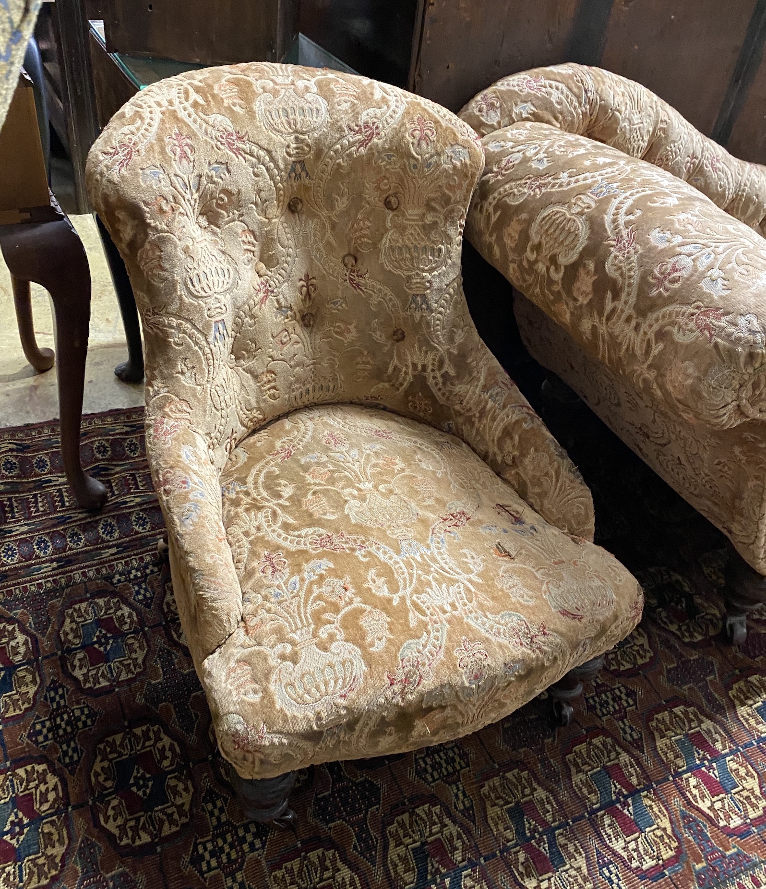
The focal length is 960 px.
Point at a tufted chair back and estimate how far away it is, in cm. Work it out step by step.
Location: (294, 246)
Edges: (120, 114), (475, 384)
Size in pixels = sqrt((475 - 120)^2 + (384 - 114)^2) = 446 px
Physical size ≈ 58.4 cm
Depth = focal length * physical size / size in pixels = 960 * 58.4 / 446 = 125.7 cm
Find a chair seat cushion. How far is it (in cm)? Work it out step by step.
Location: (390, 594)
Edges: (245, 601), (635, 583)
Size in pixels = sqrt((635 - 245)^2 + (601 - 583)^2) = 390 px
Physical size ≈ 47.1 cm
Depth = focal length * physical size / size in pixels = 960 * 47.1 / 390 = 115.9 cm
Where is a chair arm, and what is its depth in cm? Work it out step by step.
Location: (195, 534)
Edges: (172, 419), (216, 648)
Size in pixels = sqrt((216 - 172)^2 + (648 - 419)^2) = 233 px
Physical size ≈ 26.6 cm
Depth = focal length * physical size / size in pixels = 960 * 26.6 / 233 = 109.6 cm
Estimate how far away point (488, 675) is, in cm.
110.8
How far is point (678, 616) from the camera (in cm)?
162.6
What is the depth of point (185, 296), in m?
1.147
